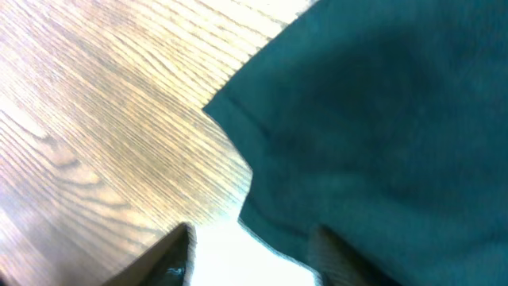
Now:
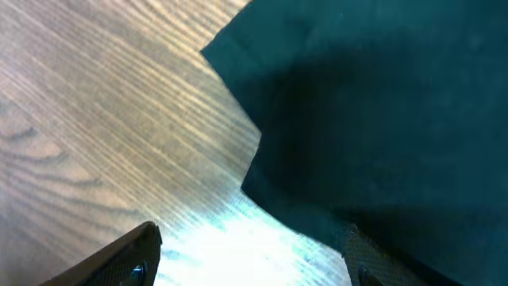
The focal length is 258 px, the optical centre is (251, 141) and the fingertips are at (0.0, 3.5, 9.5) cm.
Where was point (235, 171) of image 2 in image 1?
[235, 203]
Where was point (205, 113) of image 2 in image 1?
[210, 154]
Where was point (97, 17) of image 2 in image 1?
[122, 72]
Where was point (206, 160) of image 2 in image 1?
[212, 193]
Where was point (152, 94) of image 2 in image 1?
[168, 136]
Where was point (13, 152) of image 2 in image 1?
[62, 177]
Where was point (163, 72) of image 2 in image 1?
[176, 119]
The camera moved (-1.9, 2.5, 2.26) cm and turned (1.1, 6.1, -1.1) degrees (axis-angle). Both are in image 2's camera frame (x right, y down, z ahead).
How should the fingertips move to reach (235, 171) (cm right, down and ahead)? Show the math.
Match in image 1: (235, 203)
Lens distortion: small
Without the rotation = (235, 203) rotated by (-1.1, -6.1, 1.1) degrees = (206, 209)
Parallax in y = 209 - 171 = 38 px
Pixels from centre = 209 - 141 = 68 px
Depth = (focal length × move down - pixels from centre × move ahead) / parallax = (258 × 2.5 - 68 × 2.26) / 38 = (645 - 153.68) / 38 = 491.32 / 38 = 12.9 cm
Right of the camera = (x - centre x) × depth / focal length = (235 - 251) × 12.9 / 258 = -0.8 cm
Down from the camera = (y - centre y) × depth / focal length = (171 - 141) × 12.9 / 258 = 1.5 cm
Offset = (right, down, depth) - fingertips = (-0.8, 1.5, 12.9) - (0.0, 3.5, 9.5) = (-0.8, -2.0, 3.4) cm
Between the fingers? no
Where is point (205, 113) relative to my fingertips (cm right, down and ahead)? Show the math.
Match in image 1: (210, 154)
Lens distortion: small
Without the rotation = (210, 154) rotated by (-1.1, -6.1, 1.1) degrees = (181, 158)
Parallax in y = 158 - 113 = 45 px
Pixels from centre = 158 - 141 = 17 px
Depth = (focal length × move down - pixels from centre × move ahead) / parallax = (258 × 2.5 - 17 × 2.26) / 45 = (645 - 38.42) / 45 = 606.58 / 45 = 13.5 cm
Right of the camera = (x - centre x) × depth / focal length = (205 - 251) × 13.5 / 258 = -2.4 cm
Down from the camera = (y - centre y) × depth / focal length = (113 - 141) × 13.5 / 258 = -1.5 cm
Offset = (right, down, depth) - fingertips = (-2.4, -1.5, 13.5) - (0.0, 3.5, 9.5) = (-2.4, -5.0, 4.0) cm
Between the fingers? no
